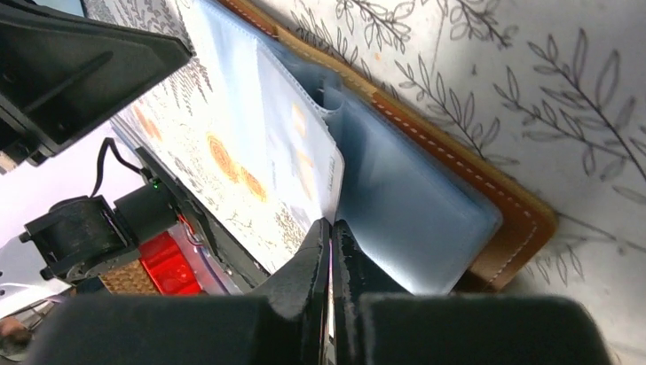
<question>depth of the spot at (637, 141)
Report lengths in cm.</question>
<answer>6.6 centimetres</answer>
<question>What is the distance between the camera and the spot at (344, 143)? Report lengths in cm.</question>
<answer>12.2 centimetres</answer>
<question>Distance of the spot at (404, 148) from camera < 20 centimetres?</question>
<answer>yes</answer>
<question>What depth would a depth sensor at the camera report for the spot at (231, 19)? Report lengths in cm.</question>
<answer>13.9 centimetres</answer>
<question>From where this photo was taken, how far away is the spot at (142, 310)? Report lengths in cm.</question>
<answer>3.3 centimetres</answer>
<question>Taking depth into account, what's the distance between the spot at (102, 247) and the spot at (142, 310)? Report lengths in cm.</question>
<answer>45.0 centimetres</answer>
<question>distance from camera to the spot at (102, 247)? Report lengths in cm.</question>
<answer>42.0 centimetres</answer>
